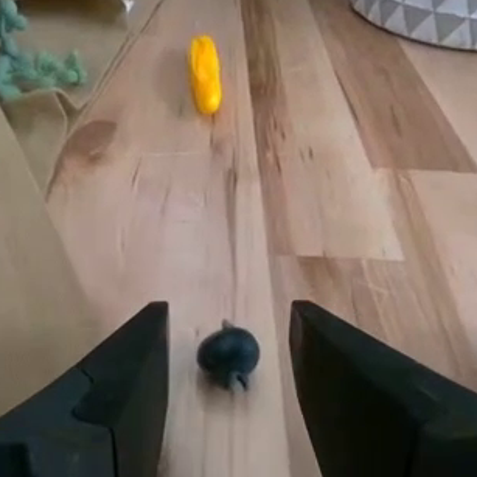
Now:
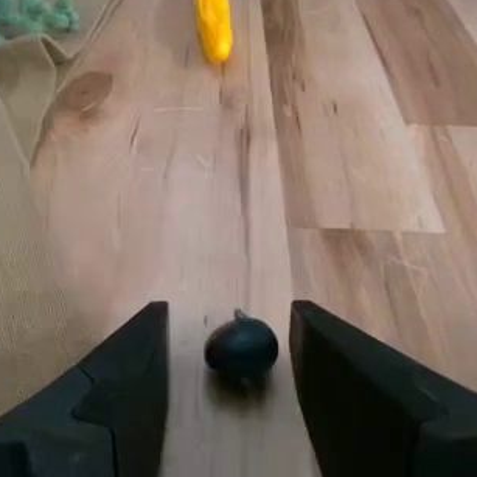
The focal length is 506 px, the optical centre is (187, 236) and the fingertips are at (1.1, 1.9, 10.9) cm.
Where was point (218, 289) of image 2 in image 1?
[208, 305]
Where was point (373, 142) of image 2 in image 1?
[344, 183]
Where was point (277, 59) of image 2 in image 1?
[260, 111]
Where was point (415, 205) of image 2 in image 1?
[379, 237]
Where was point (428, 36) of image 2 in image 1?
[393, 93]
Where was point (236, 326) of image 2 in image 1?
[225, 334]
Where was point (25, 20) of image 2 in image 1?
[40, 76]
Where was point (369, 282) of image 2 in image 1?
[338, 300]
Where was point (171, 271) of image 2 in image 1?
[167, 289]
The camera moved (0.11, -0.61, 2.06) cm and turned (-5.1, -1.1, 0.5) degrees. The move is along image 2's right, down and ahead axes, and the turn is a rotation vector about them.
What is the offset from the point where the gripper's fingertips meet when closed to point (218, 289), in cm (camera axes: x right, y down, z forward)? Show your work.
In image 1: (208, 305)
Lens distortion: small
Corrected for the turn = (208, 305) rotated by (5.1, 1.1, -0.5) degrees = (218, 259)
Shift in y = 259 - 289 = -30 px
Pixels from centre = 259 - 236 = 23 px
Depth = (focal length * move down - pixels from centre * move ahead) / shift = (506 * (-0.61) - 23 * 2.06) / (-30) = (-308.66 - 47.38) / (-30) = -356.04 / (-30) = 11.9 cm
Right of the camera = (x - centre x) * depth / focal length = (218 - 187) * 11.9 / 506 = 0.7 cm
Down from the camera = (y - centre y) * depth / focal length = (289 - 236) * 11.9 / 506 = 1.2 cm
Offset = (right, down, depth) - fingertips = (0.7, 1.2, 11.9) - (1.1, 1.9, 10.9) = (-0.4, -0.7, 1.0) cm
Between the fingers? maybe
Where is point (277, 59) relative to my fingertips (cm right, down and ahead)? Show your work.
In image 1: (260, 111)
Lens distortion: small
Corrected for the turn = (260, 111) rotated by (5.1, 1.1, -0.5) degrees = (271, 61)
Shift in x = 271 - 277 = -6 px, too small to triangulate
Depth ≈ 19.4 cm
Right of the camera = (x - centre x) * depth / focal length = (277 - 187) * 19.4 / 506 = 3.5 cm
Down from the camera = (y - centre y) * depth / focal length = (59 - 236) * 19.4 / 506 = -6.8 cm
Offset = (right, down, depth) - fingertips = (3.5, -6.8, 19.4) - (1.1, 1.9, 10.9) = (2.4, -8.7, 8.5) cm
Between the fingers? no
